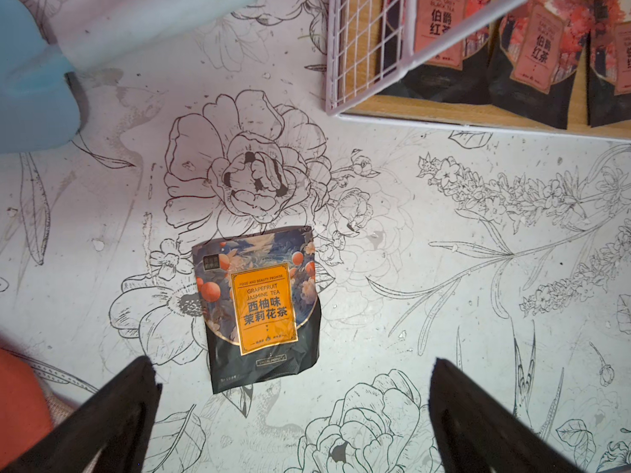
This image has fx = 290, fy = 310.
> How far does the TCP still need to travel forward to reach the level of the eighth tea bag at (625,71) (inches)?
7.2 in.
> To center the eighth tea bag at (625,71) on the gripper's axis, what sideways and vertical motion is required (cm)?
25.8 cm to the right, 7.8 cm up.
